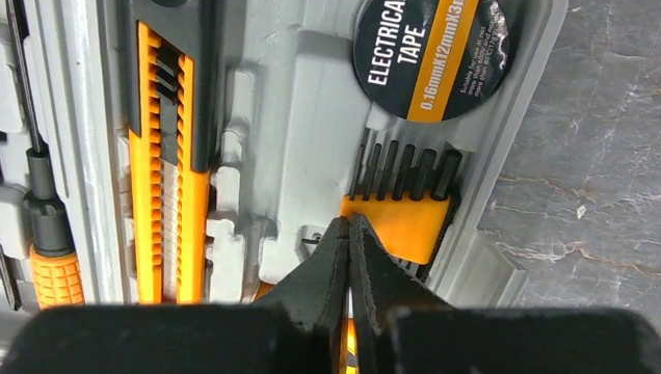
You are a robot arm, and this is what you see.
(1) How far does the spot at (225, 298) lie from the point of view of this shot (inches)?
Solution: 7.1 inches or so.
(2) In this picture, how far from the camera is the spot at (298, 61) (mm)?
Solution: Depth: 125 millimetres.
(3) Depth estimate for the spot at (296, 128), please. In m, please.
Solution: Around 0.136 metres.
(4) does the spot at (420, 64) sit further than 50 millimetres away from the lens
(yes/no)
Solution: Yes.
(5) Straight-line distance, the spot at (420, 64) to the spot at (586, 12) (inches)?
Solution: About 2.1 inches, straight-line.
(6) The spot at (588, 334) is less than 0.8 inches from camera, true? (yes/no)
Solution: No.
